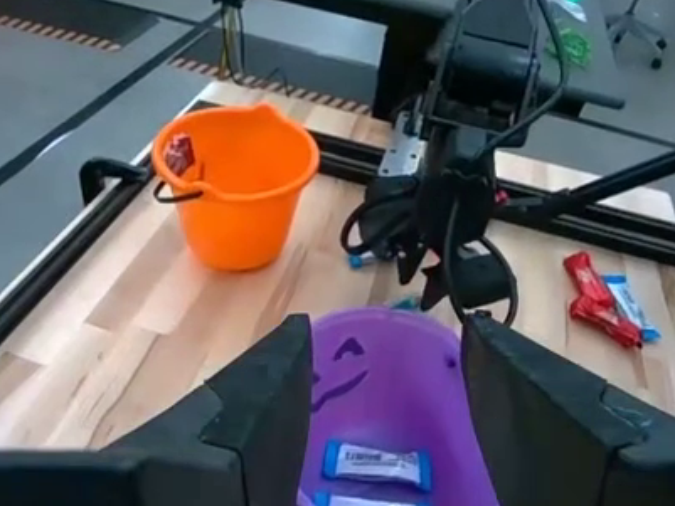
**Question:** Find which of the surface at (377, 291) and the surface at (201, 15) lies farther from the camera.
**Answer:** the surface at (201, 15)

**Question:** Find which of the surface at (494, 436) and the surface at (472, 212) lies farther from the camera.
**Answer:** the surface at (472, 212)

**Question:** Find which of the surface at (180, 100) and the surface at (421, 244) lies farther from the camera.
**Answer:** the surface at (180, 100)

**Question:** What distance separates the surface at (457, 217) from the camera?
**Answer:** approx. 413 millimeters

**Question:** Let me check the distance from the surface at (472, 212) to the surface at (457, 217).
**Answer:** approx. 12 millimeters

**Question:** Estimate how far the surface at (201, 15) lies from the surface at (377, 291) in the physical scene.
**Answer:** approx. 3109 millimeters

